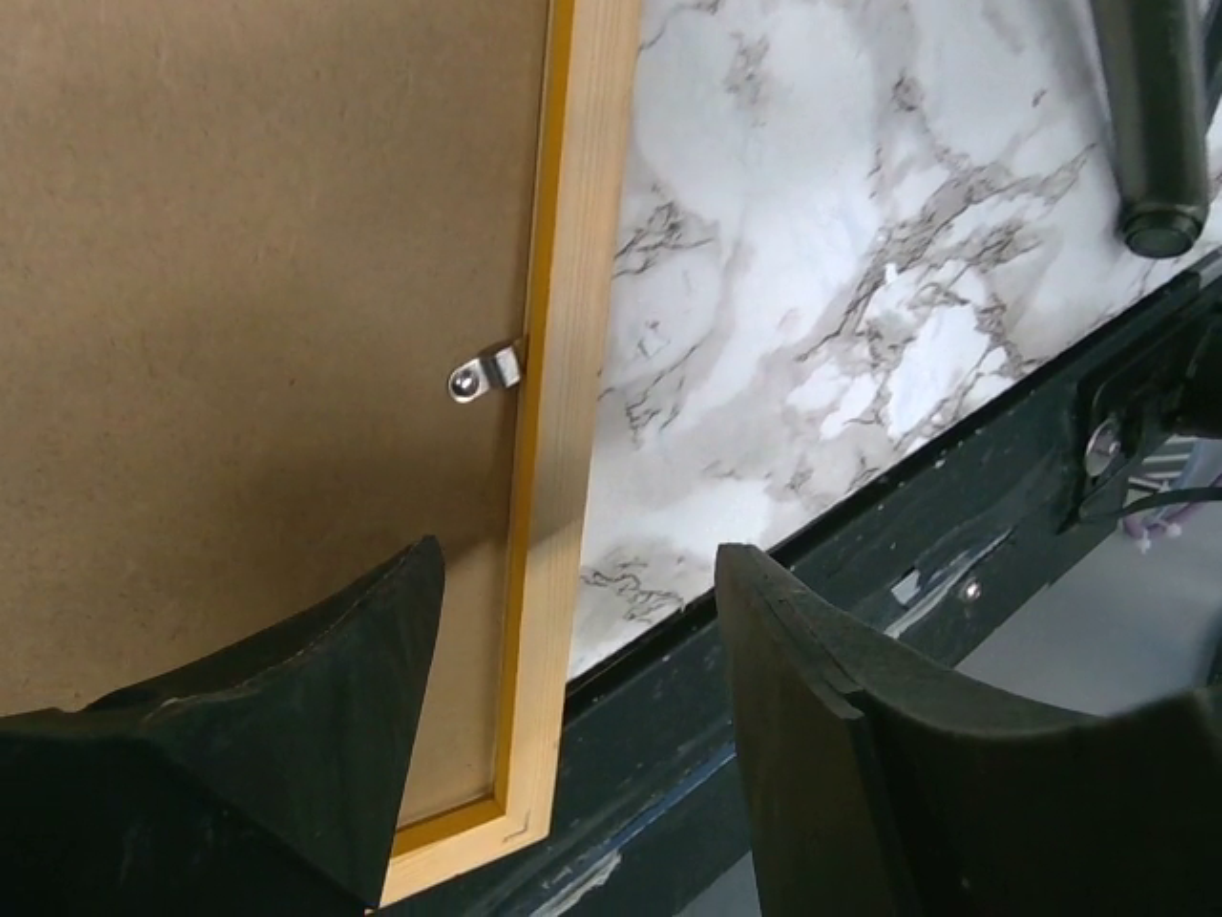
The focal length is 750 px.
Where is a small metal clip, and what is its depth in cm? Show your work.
Position in the image: (485, 377)
Opposite edges: (449, 386), (518, 362)
Size in the image = sqrt((518 - 449)**2 + (386 - 362)**2) = 73 px
True size ~ 1.6 cm
Depth = focal length * true size / size in the image = 750 * 1.6 / 73 = 16.4 cm
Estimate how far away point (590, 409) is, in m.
0.172
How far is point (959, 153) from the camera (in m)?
0.233
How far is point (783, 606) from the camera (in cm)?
10.5
